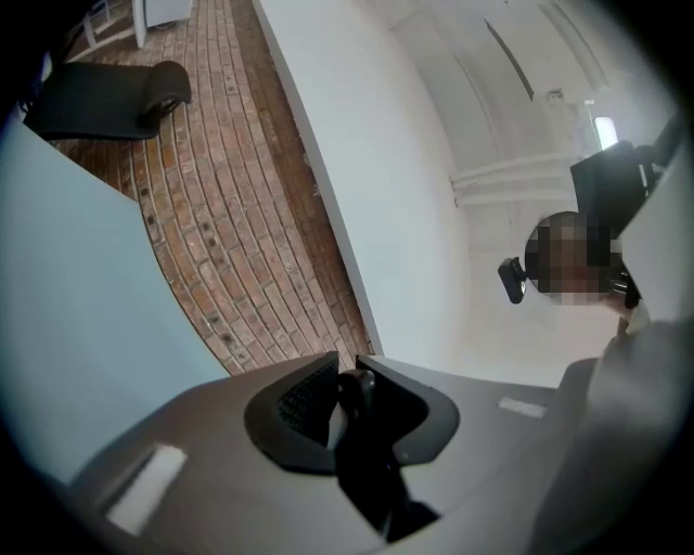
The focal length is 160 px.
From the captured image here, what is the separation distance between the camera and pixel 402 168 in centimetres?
81.0

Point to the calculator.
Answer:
(363, 466)

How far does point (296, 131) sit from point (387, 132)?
19.43 inches

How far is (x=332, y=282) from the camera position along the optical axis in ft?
2.575

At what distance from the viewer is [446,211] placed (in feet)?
3.851

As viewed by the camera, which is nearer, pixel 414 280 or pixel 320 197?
pixel 320 197

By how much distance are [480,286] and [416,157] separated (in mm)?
1640

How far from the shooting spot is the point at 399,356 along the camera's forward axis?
36.73 inches

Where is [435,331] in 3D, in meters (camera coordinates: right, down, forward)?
(0.710, 0.451, 1.189)

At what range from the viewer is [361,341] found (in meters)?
0.941

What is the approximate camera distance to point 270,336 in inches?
24.82

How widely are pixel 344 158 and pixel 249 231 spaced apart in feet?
1.559

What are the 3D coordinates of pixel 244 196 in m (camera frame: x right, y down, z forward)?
(-0.384, -0.295, 0.523)

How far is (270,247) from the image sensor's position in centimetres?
60.4

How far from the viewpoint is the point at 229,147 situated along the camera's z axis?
453 millimetres

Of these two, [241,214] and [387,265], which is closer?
[241,214]

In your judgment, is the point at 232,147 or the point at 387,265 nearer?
the point at 232,147

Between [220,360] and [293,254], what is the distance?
1.732 feet
